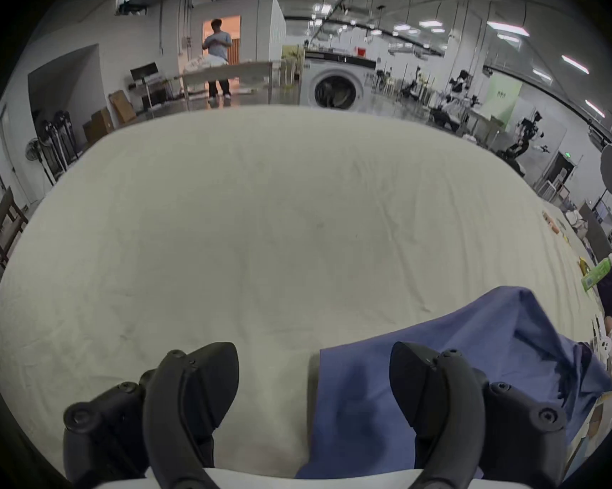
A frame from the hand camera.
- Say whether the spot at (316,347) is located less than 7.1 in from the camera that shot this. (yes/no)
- yes
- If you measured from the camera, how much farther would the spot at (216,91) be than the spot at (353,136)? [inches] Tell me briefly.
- Around 101.6 in, I think.
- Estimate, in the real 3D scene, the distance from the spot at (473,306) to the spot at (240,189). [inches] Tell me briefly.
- Just about 12.5 in.
